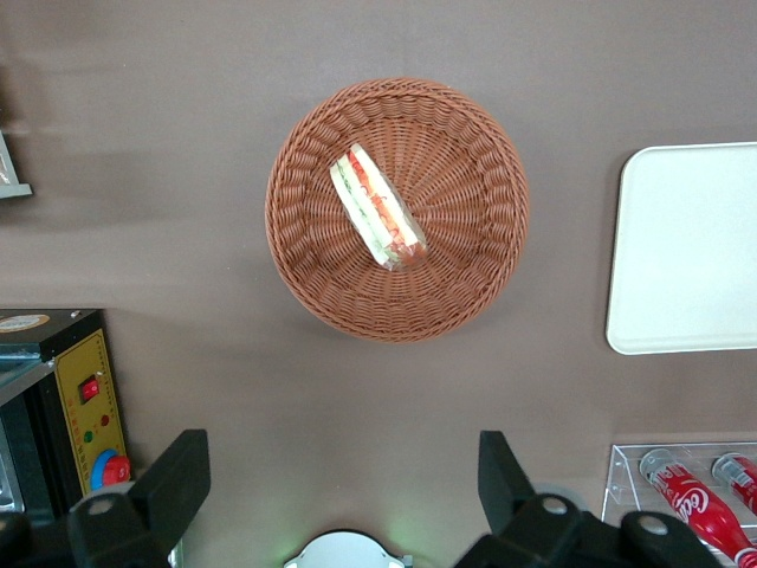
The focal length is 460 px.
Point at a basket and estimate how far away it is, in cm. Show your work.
Location: (451, 160)
Edges: (397, 78), (397, 342)
Span in pixels = 342 - 78 = 264 px
True span ≈ 29.1 cm
Distance from the camera = focal length * true span / span in pixels = 460 * 29.1 / 264 = 50.7 cm
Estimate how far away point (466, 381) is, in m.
0.630
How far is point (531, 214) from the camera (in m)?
0.566
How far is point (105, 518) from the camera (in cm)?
10.0
